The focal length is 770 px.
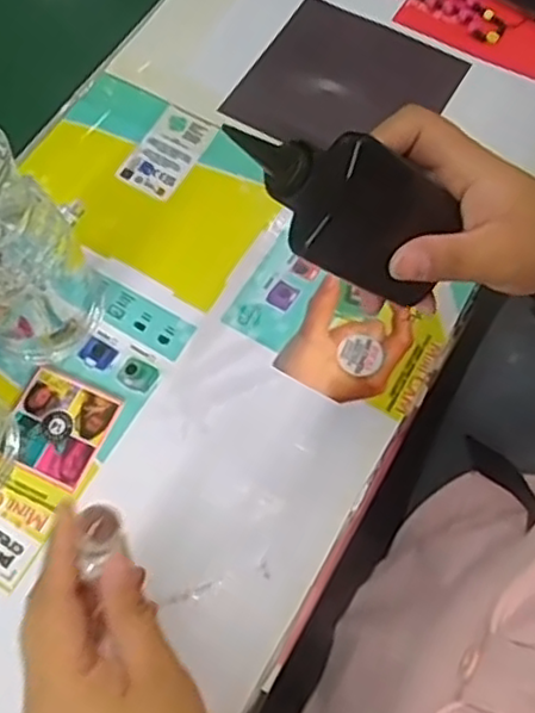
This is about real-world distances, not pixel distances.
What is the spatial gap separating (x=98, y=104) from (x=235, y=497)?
1.036 feet

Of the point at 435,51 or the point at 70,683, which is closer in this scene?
the point at 70,683

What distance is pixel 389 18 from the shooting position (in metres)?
0.601

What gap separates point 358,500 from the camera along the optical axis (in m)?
0.470

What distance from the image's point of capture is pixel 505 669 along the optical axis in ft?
1.052

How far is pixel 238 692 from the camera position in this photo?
43.7 centimetres

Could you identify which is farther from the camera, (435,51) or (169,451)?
(435,51)

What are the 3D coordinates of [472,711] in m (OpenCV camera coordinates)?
(0.081, 0.139, 0.322)

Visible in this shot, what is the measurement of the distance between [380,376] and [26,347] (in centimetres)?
22.9

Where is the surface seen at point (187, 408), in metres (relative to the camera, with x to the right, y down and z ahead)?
(-0.050, 0.030, 0.487)

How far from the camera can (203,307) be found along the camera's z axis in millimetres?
516

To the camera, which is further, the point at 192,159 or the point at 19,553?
the point at 192,159

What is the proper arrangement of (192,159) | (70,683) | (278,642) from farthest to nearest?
(192,159) → (278,642) → (70,683)

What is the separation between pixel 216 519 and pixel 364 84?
34.8 cm

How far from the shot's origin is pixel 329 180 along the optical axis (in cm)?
29.6

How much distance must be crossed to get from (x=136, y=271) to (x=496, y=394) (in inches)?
11.09

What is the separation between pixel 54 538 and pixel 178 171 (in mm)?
294

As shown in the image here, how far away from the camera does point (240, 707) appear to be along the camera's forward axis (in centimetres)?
43.4

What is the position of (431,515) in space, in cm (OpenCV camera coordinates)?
(12.0, 11.3, 57.7)

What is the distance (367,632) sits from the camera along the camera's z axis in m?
0.509

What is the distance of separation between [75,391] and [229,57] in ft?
0.933

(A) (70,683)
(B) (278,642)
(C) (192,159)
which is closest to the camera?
(A) (70,683)

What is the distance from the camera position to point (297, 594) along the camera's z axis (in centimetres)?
45.4
